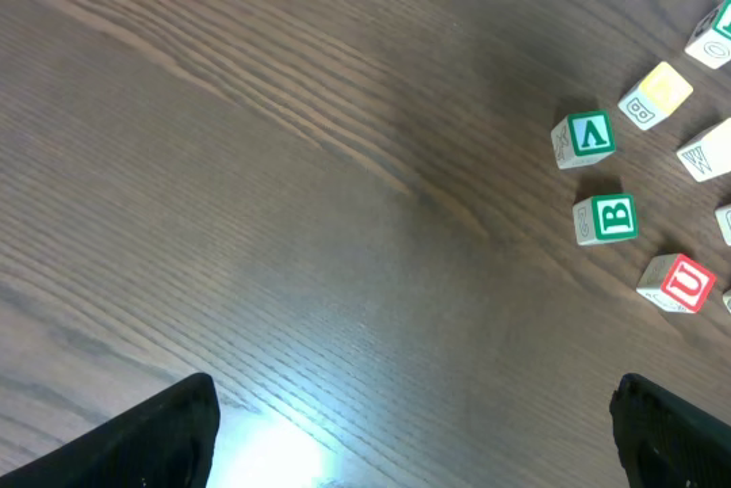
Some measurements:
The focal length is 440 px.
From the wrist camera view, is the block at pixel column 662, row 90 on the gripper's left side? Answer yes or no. no
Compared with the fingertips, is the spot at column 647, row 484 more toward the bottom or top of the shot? bottom
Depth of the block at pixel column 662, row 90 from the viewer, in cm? 30.7
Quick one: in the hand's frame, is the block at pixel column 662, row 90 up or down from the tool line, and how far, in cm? 3.5 up
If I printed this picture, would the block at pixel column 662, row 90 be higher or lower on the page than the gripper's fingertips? higher
